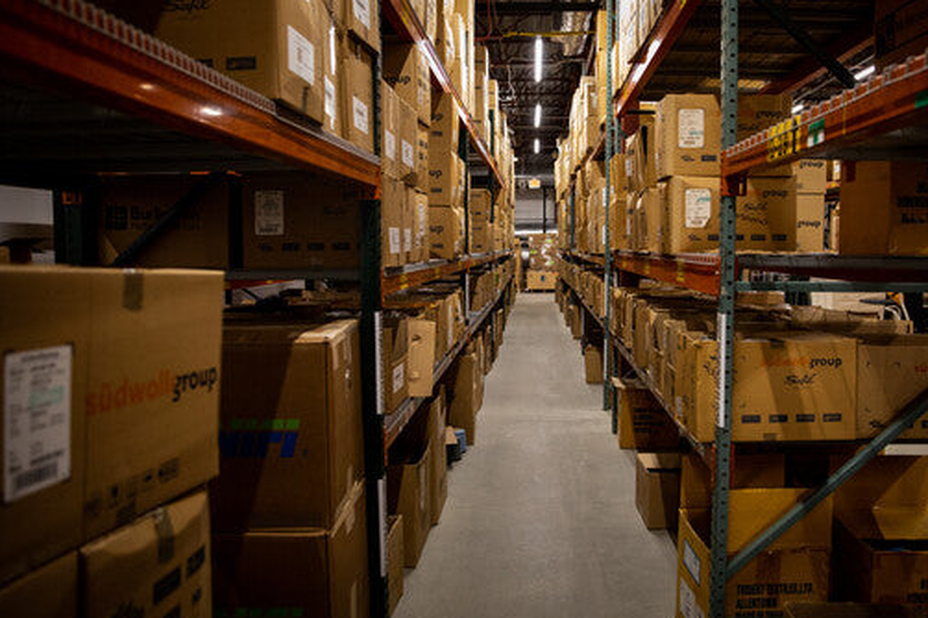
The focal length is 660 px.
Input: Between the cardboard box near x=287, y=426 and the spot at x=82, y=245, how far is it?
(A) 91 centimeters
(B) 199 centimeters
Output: A
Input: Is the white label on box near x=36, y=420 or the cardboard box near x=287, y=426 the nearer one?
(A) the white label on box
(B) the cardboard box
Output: A
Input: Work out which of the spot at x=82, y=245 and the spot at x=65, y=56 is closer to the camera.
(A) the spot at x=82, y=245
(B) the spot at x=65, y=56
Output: B
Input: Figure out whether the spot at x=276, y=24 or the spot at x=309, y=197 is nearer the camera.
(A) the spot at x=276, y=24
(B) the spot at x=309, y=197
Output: A
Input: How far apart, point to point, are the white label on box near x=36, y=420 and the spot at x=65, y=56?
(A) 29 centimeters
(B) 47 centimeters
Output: B
